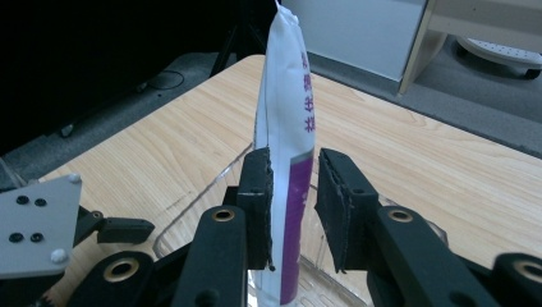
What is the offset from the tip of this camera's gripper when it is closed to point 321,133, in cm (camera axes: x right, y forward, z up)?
(5.3, 22.6, 3.0)

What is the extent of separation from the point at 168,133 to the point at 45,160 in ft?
3.95

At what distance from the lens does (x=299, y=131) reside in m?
0.14

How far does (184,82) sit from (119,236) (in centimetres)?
144.8

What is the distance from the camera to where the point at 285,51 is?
12.0 cm

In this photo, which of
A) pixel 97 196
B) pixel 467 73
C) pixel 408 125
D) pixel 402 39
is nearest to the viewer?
pixel 97 196

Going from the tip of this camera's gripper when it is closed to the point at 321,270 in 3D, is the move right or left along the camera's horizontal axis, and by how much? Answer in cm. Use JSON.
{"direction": "right", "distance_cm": 3.3}

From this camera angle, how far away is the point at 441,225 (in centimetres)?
24.8

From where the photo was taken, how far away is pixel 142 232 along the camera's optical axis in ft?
0.78

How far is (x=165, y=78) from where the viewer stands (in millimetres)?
1586

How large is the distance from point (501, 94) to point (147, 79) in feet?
5.68

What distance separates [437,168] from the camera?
292 mm

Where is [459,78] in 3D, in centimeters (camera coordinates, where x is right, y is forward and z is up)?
(95.7, 139.7, 37.8)

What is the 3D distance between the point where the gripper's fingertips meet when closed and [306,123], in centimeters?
3.3

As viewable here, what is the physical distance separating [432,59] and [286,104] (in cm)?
170.8

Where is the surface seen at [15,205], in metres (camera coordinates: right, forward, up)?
(-0.123, 0.133, -0.025)

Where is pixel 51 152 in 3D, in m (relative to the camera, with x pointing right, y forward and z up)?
(-0.978, 1.232, 0.002)

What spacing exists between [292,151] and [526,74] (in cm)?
180.6

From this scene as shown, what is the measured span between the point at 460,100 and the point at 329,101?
1.22m

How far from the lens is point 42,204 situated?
14.0 cm

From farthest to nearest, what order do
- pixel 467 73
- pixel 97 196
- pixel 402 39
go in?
pixel 467 73 > pixel 402 39 > pixel 97 196

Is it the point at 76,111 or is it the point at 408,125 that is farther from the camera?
the point at 76,111

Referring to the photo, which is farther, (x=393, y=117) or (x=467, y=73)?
(x=467, y=73)

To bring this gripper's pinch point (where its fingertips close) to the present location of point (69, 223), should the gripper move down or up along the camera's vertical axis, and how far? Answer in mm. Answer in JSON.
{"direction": "down", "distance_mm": 29}

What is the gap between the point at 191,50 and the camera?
1543mm

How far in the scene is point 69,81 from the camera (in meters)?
1.16

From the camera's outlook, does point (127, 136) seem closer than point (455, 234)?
No
